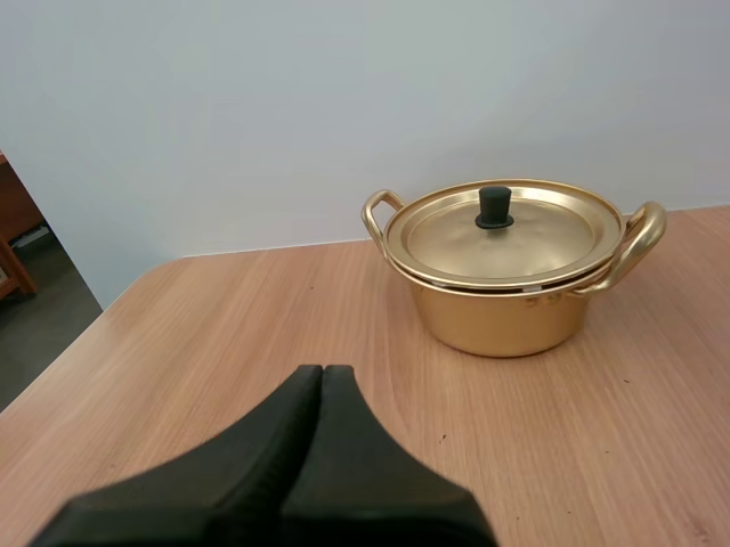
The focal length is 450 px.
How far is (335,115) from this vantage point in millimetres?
440

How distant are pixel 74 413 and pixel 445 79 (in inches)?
16.53

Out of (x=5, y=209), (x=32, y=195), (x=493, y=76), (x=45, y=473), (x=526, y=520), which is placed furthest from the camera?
(x=5, y=209)

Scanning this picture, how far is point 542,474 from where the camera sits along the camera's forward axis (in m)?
0.23

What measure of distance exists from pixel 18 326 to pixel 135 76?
5.029ft

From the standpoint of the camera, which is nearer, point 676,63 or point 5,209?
point 676,63

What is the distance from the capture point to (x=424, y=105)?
42.7 cm

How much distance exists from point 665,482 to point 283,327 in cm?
28.6

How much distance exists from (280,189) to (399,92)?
16.5cm

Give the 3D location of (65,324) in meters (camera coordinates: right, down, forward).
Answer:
(-1.043, 0.176, 1.490)

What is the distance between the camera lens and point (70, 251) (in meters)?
0.56

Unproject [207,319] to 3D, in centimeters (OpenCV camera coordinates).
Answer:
(-15.6, 4.5, 41.7)

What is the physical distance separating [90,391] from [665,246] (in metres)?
0.51

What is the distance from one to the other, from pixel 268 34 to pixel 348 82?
0.08m

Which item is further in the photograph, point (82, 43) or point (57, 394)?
point (82, 43)

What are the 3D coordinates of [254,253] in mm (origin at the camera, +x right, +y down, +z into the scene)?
(-140, -22, 526)

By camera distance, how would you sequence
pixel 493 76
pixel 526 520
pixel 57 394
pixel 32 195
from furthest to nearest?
pixel 32 195
pixel 493 76
pixel 57 394
pixel 526 520

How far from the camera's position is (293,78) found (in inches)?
16.66

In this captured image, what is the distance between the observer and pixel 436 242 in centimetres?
32.3

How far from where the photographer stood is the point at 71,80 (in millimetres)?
440

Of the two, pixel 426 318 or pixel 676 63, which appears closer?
pixel 426 318

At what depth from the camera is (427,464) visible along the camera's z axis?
0.826ft

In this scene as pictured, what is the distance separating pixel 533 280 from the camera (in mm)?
260
